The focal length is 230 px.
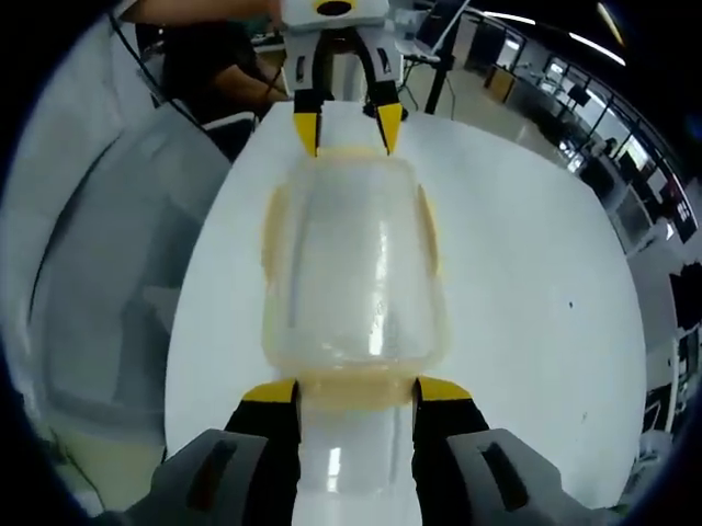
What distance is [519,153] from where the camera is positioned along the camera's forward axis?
0.464 metres

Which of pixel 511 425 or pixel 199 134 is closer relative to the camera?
pixel 511 425

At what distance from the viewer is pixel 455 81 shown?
2.709 meters

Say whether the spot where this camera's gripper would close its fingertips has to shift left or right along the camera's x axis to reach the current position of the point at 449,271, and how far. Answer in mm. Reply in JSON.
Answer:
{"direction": "right", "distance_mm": 105}

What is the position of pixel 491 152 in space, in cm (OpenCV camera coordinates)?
(32.4, -27.6, 42.8)

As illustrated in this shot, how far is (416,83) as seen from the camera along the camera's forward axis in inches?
80.41

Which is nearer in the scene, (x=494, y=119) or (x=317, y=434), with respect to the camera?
(x=317, y=434)

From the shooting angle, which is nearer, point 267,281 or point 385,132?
point 385,132

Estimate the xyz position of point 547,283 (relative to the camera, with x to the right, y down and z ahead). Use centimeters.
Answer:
(31.3, 2.2, 28.0)

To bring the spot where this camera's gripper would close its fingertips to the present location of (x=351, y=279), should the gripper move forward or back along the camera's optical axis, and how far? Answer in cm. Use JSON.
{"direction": "forward", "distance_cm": 6.4}

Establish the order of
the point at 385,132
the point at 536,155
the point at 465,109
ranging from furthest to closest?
the point at 465,109, the point at 536,155, the point at 385,132

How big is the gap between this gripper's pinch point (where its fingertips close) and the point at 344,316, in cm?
5.8

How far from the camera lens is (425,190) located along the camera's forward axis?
0.329m

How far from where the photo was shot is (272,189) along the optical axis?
303mm

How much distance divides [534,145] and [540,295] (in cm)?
333.8

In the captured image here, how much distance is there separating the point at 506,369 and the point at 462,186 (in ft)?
0.956

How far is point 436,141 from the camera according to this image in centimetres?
40.5

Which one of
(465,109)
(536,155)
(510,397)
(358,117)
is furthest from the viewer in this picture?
(465,109)

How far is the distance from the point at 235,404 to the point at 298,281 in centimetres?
14.4

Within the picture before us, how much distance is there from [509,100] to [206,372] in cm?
485.3

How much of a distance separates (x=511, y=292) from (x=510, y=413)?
0.163 m

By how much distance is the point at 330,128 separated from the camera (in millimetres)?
389

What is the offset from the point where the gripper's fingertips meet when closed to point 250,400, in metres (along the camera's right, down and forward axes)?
(-0.055, 0.000, -0.048)

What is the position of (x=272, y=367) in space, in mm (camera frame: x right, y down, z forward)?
(-80, 95, 203)

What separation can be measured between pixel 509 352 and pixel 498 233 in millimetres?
180

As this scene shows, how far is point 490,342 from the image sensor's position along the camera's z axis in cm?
23.3

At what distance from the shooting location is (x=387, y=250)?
209 mm
